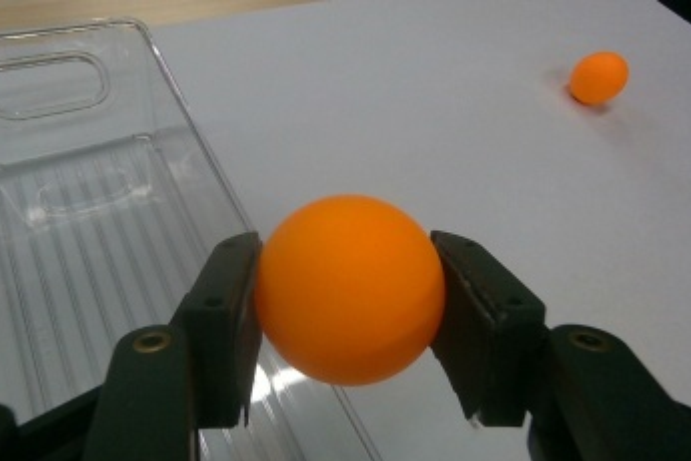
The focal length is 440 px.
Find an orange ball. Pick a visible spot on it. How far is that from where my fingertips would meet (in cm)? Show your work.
Where the fingertips would meet: pixel (339, 269), depth ≈ 11.4 cm
Orange ball: pixel (601, 73), depth ≈ 34.0 cm
Ahead = object depth - fingertip depth = 34.0 - 11.4 = 22.6 cm
Right of the fingertips ≈ 22.6 cm
Down from the fingertips ≈ -14.0 cm
Straight-line distance = √(ahead² + right² + down²) = √(22.6² + 22.6² + (-14.0)²) = 34.9 cm
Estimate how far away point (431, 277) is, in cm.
7.2
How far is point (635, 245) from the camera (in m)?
0.287
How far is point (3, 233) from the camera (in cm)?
21.4
